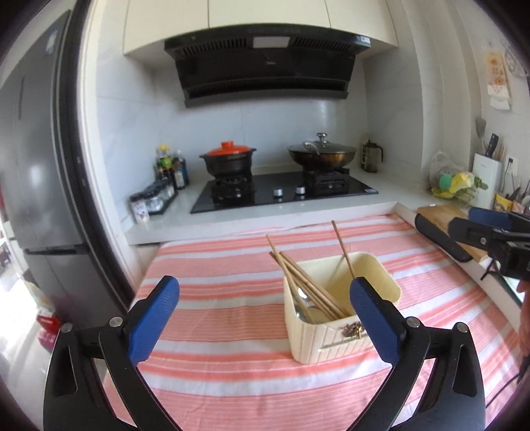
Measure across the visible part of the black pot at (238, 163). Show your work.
Physical span ≈ 19.2 cm
Edge pixels: (206, 166), (251, 161)
Apparent span = sqrt((251 - 206)^2 + (166 - 161)^2) = 45 px
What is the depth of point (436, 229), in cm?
46.2
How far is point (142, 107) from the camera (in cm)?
75.3
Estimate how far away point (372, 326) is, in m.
0.078
